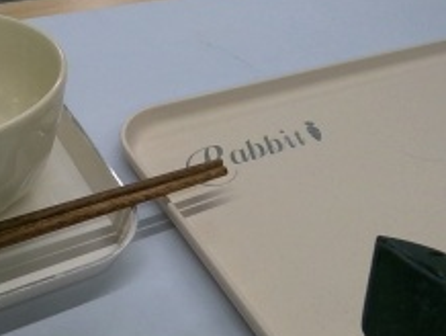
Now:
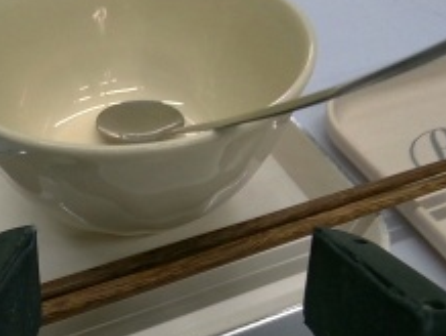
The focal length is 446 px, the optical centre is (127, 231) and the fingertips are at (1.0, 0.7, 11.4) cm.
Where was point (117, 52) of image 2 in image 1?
out of view
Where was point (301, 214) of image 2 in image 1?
[68, 208]
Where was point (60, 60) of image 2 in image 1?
out of view
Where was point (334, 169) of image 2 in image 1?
[110, 175]
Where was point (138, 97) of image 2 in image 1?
out of view
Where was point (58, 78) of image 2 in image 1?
out of view
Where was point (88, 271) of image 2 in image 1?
out of view
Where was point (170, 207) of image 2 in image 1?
out of view
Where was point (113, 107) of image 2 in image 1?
out of view
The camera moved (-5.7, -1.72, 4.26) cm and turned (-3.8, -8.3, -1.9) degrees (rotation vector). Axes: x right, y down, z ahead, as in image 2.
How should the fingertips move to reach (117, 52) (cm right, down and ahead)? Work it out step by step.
Same point in image 1: out of view, so can't triangulate
Depth ≈ 20.0 cm
Right of the camera = (x − centre x) × depth / focal length = (117 − 127) × 20.0 / 446 = -0.4 cm
Down from the camera = (y − centre y) × depth / focal length = (52 − 231) × 20.0 / 446 = -8.0 cm
Offset = (right, down, depth) − fingertips = (-0.4, -8.0, 20.0) − (1.0, 0.7, 11.4) = (-1.4, -8.7, 8.6) cm
If I closed now, would that point be between the fingertips? no
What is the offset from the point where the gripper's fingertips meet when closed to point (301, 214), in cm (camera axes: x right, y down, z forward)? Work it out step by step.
Same point in image 1: (68, 208)
Lens distortion: small
Corrected for the turn = (68, 208) rotated by (3.8, 8.3, 1.9) degrees = (134, 178)
Parallax in x = 134 − 301 = -167 px
Pixels from centre = 134 − 127 = 7 px
Depth = (focal length × move right − pixels from centre × move ahead) / parallax = (446 × (-5.7) − 7 × 4.26) / (-167) = (-2542.2 − 29.82) / (-167) = -2572.02 / (-167) = 15.4 cm
Right of the camera = (x − centre x) × depth / focal length = (301 − 127) × 15.4 / 446 = 6.0 cm
Down from the camera = (y − centre y) × depth / focal length = (214 − 231) × 15.4 / 446 = -0.6 cm
Offset = (right, down, depth) − fingertips = (6.0, -0.6, 15.4) − (1.0, 0.7, 11.4) = (5.0, -1.3, 4.0) cm
If I closed now, would that point be between the fingertips? no
